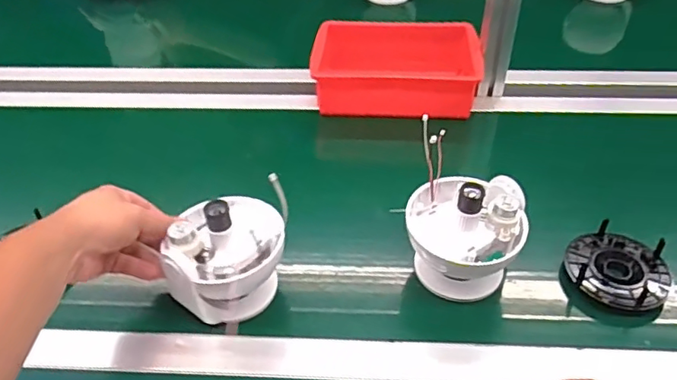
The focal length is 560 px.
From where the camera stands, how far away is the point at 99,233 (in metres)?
0.48

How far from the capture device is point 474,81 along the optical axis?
75.2 centimetres

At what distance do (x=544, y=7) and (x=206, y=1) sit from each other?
0.71 meters

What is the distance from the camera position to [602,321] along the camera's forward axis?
558 mm

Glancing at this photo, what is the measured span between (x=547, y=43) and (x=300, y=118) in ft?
2.07

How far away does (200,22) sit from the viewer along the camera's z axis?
1.22 meters

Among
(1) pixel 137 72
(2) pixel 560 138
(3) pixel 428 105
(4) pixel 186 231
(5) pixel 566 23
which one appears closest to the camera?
(4) pixel 186 231

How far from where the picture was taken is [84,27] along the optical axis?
4.017 feet

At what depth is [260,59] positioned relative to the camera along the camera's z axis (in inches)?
49.24

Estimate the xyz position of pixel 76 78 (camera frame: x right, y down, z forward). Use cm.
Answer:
(-46.4, -19.8, 98.8)

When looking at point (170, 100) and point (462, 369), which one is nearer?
point (462, 369)

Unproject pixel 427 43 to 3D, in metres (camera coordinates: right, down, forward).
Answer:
(0.141, -0.231, 0.881)

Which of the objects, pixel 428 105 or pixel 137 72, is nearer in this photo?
pixel 428 105

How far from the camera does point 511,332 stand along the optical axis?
602mm

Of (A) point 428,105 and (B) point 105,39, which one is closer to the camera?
(A) point 428,105

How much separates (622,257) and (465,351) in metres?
0.20

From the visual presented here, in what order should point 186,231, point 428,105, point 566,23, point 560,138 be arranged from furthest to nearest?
point 566,23 → point 560,138 → point 428,105 → point 186,231

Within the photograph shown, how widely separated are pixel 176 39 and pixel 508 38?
2.500ft

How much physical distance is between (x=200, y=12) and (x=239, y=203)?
763 millimetres

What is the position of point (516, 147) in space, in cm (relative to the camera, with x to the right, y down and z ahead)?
(27.9, -6.7, 87.5)

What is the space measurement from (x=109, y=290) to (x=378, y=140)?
1.391 ft

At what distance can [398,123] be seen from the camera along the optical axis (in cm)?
81.1

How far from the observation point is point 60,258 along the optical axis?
17.33 inches
